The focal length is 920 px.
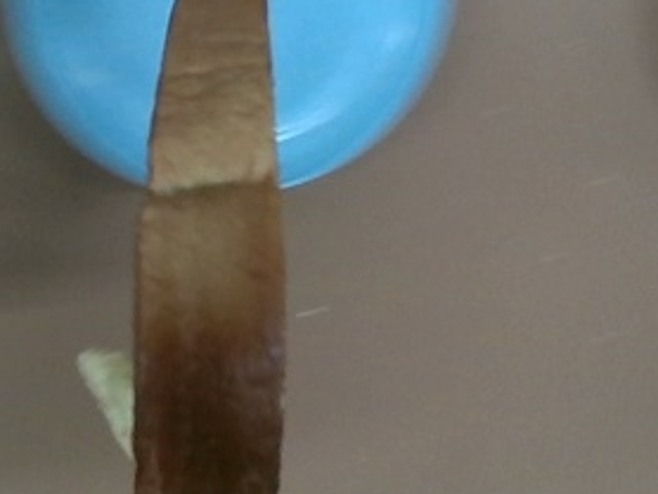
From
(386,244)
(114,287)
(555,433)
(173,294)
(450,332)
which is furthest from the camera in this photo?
(555,433)

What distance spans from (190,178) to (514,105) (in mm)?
396

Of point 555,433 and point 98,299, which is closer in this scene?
point 98,299

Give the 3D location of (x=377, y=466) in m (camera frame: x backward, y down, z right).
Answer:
(-0.586, 0.137, 0.029)

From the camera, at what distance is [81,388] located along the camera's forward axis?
0.51 m

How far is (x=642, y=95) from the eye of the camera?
52.1 cm

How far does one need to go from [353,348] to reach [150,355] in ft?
1.39

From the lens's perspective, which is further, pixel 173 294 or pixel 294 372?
pixel 294 372

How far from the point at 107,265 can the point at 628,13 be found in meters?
0.31

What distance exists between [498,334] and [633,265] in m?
0.09

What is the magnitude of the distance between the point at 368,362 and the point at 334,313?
0.04m

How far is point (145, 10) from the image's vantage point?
1.372 feet

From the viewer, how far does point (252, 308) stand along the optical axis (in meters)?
0.12

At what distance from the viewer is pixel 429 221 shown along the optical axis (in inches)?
20.43

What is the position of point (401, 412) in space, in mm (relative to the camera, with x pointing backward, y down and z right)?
(-572, 101, 43)

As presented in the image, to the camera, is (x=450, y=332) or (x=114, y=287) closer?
(x=114, y=287)

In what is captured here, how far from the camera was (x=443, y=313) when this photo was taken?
0.55 meters

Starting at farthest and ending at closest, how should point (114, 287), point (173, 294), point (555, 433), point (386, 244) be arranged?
point (555, 433), point (386, 244), point (114, 287), point (173, 294)

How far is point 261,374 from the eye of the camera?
0.12m

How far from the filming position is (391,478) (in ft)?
1.94

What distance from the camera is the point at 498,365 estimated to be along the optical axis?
1.889 feet

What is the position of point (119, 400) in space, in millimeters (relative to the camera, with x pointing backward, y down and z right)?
(-188, 31, -43)

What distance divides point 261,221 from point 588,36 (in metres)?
0.41
